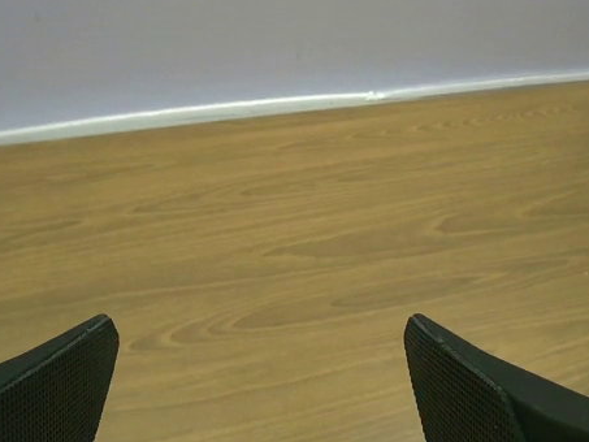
<question>Depth ordering question: the surface at (x=369, y=170) in front of the surface at (x=252, y=372) relative to the camera? Answer yes or no.</question>
<answer>No</answer>
<question>Say which is more distant from the camera: the surface at (x=273, y=406) or the surface at (x=215, y=161).</question>
<answer>The surface at (x=215, y=161)</answer>
<question>What's the range from the camera to the surface at (x=580, y=230) (millimetres)?</question>
<answer>568 mm</answer>
<question>Can you tell how far the surface at (x=458, y=230) is from the camera (millimetres)?</question>
<answer>555 mm</answer>
<question>i need the depth for the surface at (x=61, y=26)
Answer in millimetres.</question>
<answer>575 mm</answer>
